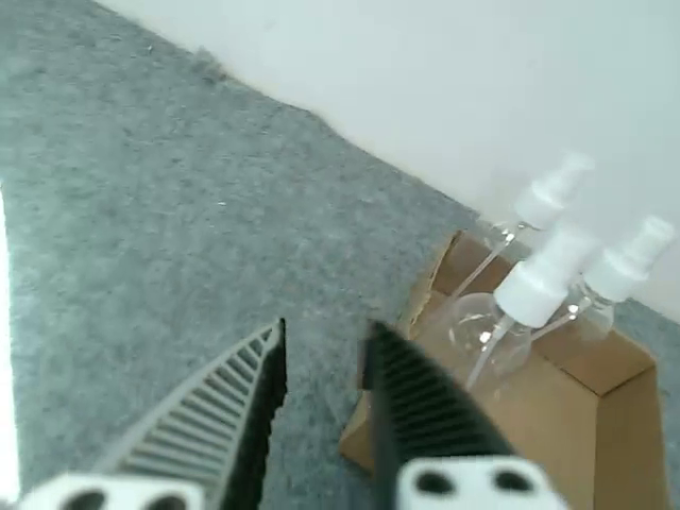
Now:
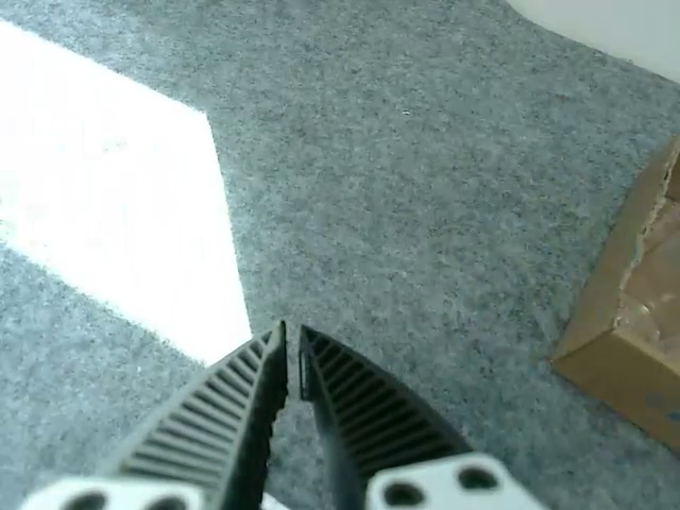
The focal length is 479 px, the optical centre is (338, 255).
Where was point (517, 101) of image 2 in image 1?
[326, 203]
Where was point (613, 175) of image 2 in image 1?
[403, 272]
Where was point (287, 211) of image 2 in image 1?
[81, 293]
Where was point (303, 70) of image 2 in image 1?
[120, 153]
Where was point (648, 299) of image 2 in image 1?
hidden
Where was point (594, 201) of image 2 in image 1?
[385, 294]
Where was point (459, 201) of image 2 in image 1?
[266, 289]
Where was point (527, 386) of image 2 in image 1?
[316, 470]
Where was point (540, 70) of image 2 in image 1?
[347, 178]
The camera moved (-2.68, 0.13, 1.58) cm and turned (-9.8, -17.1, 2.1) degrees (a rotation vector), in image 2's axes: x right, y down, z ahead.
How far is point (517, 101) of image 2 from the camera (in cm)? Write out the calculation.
Same point in image 1: (326, 203)
Lens distortion: small
Without the rotation = (326, 203) rotated by (9.8, 17.1, -2.1) degrees = (471, 111)
Disparity in x = 471 − 517 = -46 px
Pixels from centre = 471 − 338 = 133 px
Depth = (focal length × move right − pixels from centre × move ahead) / disparity = (479 × (-2.68) − 133 × 1.58) / (-46) = (-1283.72 − 210.14) / (-46) = -1493.86 / (-46) = 32.5 cm
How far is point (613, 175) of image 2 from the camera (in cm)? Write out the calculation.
Same point in image 1: (403, 272)
Lens distortion: small
Without the rotation = (403, 272) rotated by (9.8, 17.1, -2.1) degrees = (560, 181)
Disparity in x = 560 − 613 = -53 px
Pixels from centre = 560 − 338 = 222 px
Depth = (focal length × move right − pixels from centre × move ahead) / disparity = (479 × (-2.68) − 222 × 1.58) / (-53) = (-1283.72 − 350.76) / (-53) = -1634.48 / (-53) = 30.8 cm
